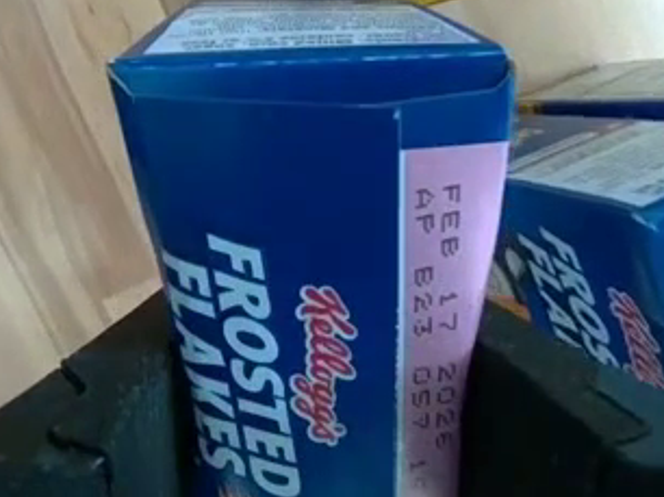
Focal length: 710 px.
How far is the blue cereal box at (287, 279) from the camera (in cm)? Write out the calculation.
Actual size ≈ 3.5 cm
Edges: (163, 279), (484, 279)
Apparent size = 484 - 163 = 321 px
Distance from the camera = focal length * actual size / apparent size = 710 * 3.5 / 321 = 7.7 cm
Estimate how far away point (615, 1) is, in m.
0.242
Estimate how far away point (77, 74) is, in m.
0.352
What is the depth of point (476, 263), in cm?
7.6
